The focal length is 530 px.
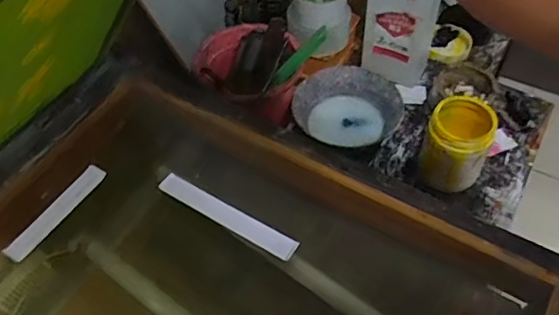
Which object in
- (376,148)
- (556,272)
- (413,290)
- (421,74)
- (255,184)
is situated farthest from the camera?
(421,74)

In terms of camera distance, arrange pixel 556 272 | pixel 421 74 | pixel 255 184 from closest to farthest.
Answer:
pixel 556 272 < pixel 255 184 < pixel 421 74

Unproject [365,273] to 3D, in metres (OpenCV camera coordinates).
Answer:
(0.101, 0.136, 0.625)

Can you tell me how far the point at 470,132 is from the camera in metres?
0.72

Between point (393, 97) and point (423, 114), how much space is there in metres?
0.07

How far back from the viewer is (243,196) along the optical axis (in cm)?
69.8

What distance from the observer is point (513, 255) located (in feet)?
1.69

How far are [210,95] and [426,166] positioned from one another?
1.065 ft

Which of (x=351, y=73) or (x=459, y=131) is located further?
(x=351, y=73)

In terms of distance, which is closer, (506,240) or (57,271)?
(506,240)

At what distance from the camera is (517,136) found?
0.78 m

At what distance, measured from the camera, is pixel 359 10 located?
0.85m

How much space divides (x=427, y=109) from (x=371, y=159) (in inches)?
5.56

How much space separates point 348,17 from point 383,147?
0.710 ft

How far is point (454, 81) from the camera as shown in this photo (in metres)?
0.82

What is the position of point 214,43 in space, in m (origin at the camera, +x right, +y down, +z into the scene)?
(-0.097, -0.171, 0.788)

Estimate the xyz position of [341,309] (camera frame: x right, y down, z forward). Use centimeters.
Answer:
(6.8, 16.6, 58.0)

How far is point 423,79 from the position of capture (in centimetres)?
86.2

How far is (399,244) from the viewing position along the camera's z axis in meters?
0.61

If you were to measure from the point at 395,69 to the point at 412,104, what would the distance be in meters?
0.10

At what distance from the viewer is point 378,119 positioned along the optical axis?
2.571 feet

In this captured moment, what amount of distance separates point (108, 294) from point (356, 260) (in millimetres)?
290

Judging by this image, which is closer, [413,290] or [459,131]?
[413,290]
